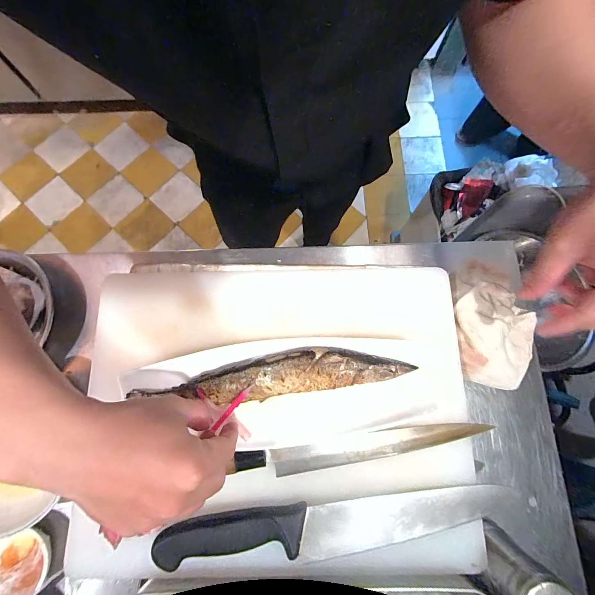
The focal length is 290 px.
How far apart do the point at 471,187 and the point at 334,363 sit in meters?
0.700

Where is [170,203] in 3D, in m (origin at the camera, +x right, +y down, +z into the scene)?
(-0.546, -0.407, 1.245)

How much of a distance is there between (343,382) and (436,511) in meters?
0.154

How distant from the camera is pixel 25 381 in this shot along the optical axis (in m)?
0.170

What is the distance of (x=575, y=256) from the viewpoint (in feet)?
0.729

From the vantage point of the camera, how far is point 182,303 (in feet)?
1.083

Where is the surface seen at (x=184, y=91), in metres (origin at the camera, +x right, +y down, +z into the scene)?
(-0.152, -0.276, 0.389)

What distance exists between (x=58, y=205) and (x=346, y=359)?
147.4cm

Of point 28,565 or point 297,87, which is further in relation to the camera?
point 297,87

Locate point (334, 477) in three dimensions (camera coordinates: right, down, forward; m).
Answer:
(0.037, 0.176, 0.284)

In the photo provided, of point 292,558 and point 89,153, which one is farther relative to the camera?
point 89,153

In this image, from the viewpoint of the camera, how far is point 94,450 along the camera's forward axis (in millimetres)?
174

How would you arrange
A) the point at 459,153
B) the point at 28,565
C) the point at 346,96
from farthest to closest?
the point at 459,153 > the point at 346,96 > the point at 28,565

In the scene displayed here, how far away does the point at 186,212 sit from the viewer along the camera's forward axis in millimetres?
1245

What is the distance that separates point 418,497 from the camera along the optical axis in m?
0.284

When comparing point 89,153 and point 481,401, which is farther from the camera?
point 89,153

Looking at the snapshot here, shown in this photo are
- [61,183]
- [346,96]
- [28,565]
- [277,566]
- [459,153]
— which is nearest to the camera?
[277,566]

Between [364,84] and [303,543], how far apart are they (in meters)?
0.522

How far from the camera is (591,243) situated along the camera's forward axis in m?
0.217

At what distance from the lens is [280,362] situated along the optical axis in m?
0.283

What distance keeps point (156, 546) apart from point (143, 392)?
133 mm

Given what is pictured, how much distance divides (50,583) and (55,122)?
5.633ft

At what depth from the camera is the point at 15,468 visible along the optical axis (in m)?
0.161
